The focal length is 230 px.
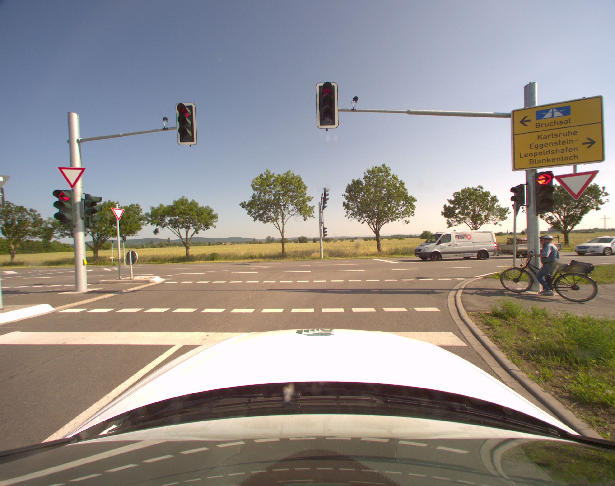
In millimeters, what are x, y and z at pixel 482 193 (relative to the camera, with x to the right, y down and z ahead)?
(23781, -6559, 32103)

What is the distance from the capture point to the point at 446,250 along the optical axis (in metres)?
17.6

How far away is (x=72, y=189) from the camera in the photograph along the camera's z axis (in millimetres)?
7841

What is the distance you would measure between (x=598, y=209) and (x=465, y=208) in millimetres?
16658

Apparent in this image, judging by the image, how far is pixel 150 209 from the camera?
31130 millimetres

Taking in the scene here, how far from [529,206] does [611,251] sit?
21.3 m

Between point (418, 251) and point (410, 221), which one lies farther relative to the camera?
point (410, 221)

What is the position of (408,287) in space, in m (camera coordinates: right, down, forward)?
(3.16, 1.48, 7.51)

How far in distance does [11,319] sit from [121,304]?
1.80 meters

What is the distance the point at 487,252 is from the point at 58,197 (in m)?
24.5

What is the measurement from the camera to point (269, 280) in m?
9.70

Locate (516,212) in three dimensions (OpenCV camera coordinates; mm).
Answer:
(8103, -1126, 9116)

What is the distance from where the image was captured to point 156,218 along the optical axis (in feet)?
103

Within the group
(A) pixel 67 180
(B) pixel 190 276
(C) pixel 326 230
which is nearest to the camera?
(A) pixel 67 180

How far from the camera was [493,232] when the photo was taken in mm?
17784

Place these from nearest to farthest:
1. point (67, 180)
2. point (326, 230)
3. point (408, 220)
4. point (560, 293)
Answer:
1. point (560, 293)
2. point (67, 180)
3. point (326, 230)
4. point (408, 220)

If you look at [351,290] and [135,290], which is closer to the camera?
[351,290]

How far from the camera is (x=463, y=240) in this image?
17697mm

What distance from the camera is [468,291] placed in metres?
6.70

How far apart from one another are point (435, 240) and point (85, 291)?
21.5m

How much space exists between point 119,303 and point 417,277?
33.1ft

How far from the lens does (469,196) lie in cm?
3291
